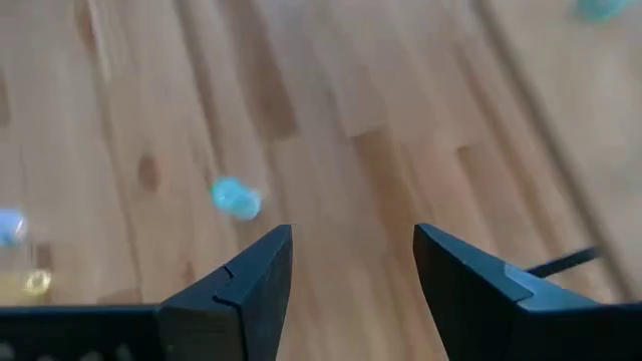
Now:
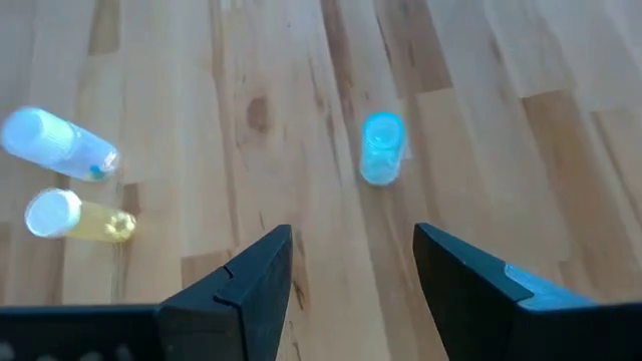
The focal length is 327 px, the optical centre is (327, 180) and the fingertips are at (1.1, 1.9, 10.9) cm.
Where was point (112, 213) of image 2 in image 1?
[29, 272]
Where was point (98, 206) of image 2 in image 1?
[14, 270]
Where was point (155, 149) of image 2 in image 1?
[60, 213]
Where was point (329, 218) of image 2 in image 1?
[212, 251]
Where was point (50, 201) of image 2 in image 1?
out of view
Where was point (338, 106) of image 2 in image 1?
[212, 156]
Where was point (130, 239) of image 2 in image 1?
[49, 291]
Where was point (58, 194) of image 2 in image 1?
out of view
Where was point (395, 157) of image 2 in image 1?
[257, 197]
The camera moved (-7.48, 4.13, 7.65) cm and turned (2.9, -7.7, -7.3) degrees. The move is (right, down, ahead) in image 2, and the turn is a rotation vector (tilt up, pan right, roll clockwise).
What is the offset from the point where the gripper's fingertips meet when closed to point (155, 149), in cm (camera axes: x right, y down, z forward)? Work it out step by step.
In image 1: (60, 213)
Lens distortion: small
Without the rotation = (60, 213) rotated by (-2.9, 7.7, 7.3) degrees = (123, 197)
Disparity in y = 197 − 149 = 48 px
Pixels from centre = 197 − 180 = 17 px
Depth = (focal length × move down − pixels from centre × move ahead) / disparity = (327 × 4.13 − 17 × 7.65) / 48 = (1350.51 − 130.05) / 48 = 1220.46 / 48 = 25.4 cm
Right of the camera = (x − centre x) × depth / focal length = (155 − 327) × 25.4 / 327 = -13.4 cm
Down from the camera = (y − centre y) × depth / focal length = (149 − 180) × 25.4 / 327 = -2.4 cm
From the fingertips = (right, down, depth) − fingertips = (-13.4, -2.4, 25.4) − (1.1, 1.9, 10.9) = (-14.5, -4.3, 14.5) cm
Is that point where the fingertips would close? no
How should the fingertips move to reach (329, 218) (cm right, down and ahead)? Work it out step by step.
In image 1: (212, 251)
Lens distortion: small
Without the rotation = (212, 251) rotated by (-2.9, 7.7, 7.3) degrees = (250, 253)
Disparity in x = 250 − 329 = -79 px
Pixels from centre = 250 − 327 = -77 px
Depth = (focal length × move right − pixels from centre × move ahead) / disparity = (327 × (-7.48) − (-77) × 7.65) / (-79) = (-2445.96 − (-589.05)) / (-79) = -1856.91 / (-79) = 23.5 cm
Right of the camera = (x − centre x) × depth / focal length = (329 − 327) × 23.5 / 327 = 0.1 cm
Down from the camera = (y − centre y) × depth / focal length = (218 − 180) × 23.5 / 327 = 2.7 cm
From the fingertips = (right, down, depth) − fingertips = (0.1, 2.7, 23.5) − (1.1, 1.9, 10.9) = (-1.0, 0.8, 12.6) cm
Is that point where the fingertips would close? no
